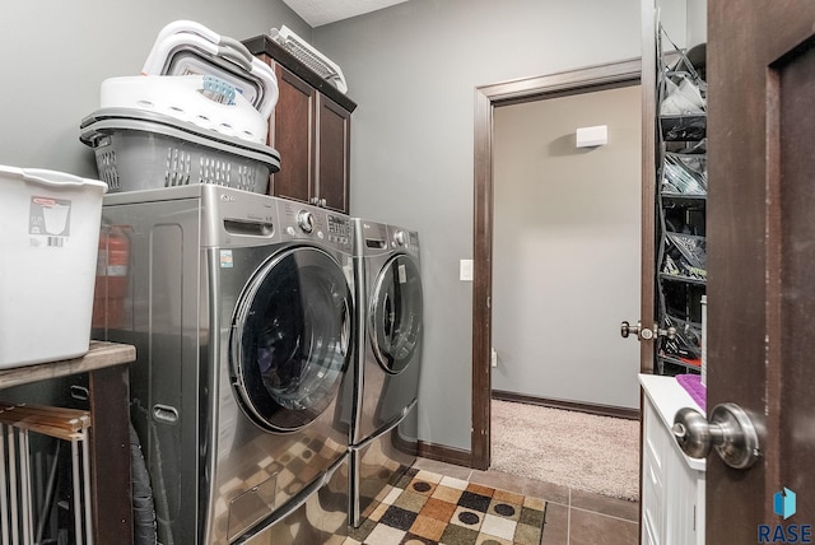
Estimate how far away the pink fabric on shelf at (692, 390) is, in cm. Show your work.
Endpoints: (675, 376), (705, 411)
Physical span ≈ 13.0 cm
Apparent span = sqrt((705 - 675)^2 + (411 - 376)^2) = 46 px
Focal length ≈ 380 px
Depth = focal length * physical span / apparent span = 380 * 13.0 / 46 = 107.4 cm
